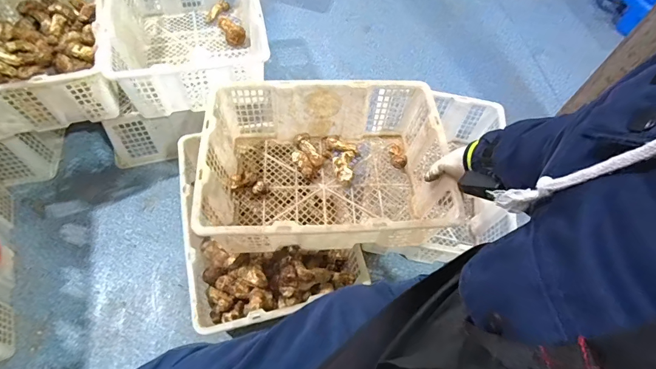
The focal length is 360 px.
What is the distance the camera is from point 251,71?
80.9cm

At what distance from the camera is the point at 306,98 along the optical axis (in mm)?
800

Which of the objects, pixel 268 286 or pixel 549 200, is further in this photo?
pixel 268 286

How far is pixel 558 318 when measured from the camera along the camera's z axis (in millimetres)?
168

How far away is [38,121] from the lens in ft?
2.66

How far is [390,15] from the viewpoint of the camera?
4.735 ft

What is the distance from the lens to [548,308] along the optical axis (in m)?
0.17

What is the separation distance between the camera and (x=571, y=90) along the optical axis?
121.7cm

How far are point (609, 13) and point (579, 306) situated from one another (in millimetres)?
1837

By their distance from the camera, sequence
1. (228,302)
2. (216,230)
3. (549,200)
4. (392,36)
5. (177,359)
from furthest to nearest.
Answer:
(392,36) → (228,302) → (216,230) → (177,359) → (549,200)

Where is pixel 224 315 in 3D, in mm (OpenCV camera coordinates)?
(-209, 265, 730)

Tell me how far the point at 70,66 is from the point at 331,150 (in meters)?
0.69

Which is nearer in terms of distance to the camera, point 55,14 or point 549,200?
point 549,200

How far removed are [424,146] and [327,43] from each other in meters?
0.73

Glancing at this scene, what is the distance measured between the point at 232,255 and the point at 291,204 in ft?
0.54

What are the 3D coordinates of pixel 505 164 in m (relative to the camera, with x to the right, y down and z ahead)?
(0.238, -0.027, 0.485)

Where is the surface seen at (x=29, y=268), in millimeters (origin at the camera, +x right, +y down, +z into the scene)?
(-685, 193, 829)

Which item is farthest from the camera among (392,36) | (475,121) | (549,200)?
(392,36)

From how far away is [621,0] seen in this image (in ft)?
4.79

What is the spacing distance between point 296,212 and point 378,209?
18.4 centimetres

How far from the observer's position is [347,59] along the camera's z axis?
51.20 inches

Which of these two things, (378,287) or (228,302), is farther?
(228,302)

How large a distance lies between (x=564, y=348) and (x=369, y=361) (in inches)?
8.62
